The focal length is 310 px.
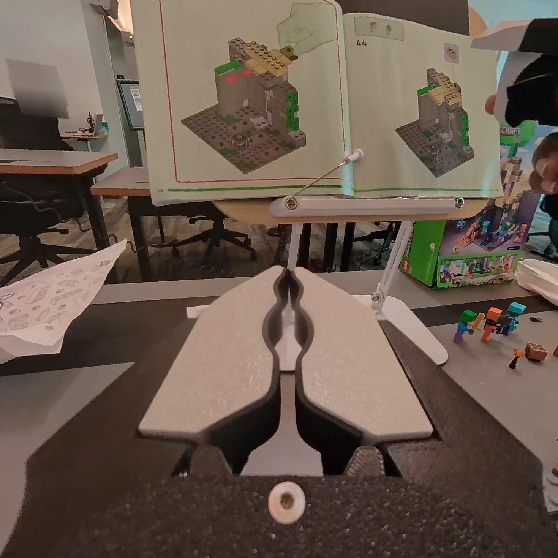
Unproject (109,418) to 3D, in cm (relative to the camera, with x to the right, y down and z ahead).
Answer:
(-3.6, 3.0, 6.6)

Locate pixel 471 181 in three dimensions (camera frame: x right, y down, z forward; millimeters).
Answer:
(219, -109, 343)

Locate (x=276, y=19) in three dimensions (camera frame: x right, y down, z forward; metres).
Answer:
(-0.001, -0.225, 0.278)

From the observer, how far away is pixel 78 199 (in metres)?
1.606

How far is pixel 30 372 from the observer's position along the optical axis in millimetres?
316

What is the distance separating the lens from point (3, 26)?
3.347 meters

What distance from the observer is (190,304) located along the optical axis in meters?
0.444

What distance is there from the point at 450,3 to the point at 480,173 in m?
0.184

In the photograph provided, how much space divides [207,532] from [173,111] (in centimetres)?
29.9

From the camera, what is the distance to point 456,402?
0.068 metres

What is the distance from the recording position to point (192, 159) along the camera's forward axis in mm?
272

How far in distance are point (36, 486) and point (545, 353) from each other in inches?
18.23

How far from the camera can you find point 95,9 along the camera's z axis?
3870 millimetres

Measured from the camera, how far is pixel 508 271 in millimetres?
548

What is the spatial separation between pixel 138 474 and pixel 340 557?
3.7 centimetres

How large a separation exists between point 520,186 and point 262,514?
2.050 feet

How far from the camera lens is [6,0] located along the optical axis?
3.283 m
